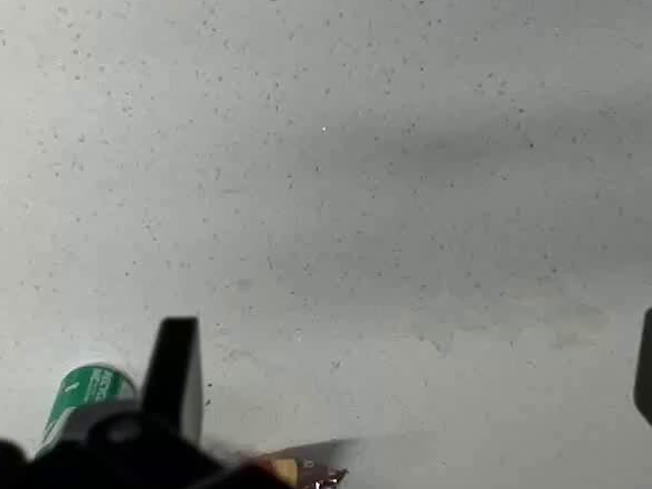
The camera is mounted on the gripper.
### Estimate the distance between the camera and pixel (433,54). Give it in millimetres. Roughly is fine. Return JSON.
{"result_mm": 499}

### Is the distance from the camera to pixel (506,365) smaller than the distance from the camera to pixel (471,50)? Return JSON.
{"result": false}

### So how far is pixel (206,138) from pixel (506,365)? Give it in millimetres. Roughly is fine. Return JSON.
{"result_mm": 279}

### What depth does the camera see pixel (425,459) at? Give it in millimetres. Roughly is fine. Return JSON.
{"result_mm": 655}

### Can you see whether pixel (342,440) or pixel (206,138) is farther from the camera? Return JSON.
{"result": "pixel (342,440)"}

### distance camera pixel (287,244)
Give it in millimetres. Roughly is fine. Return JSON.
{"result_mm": 554}

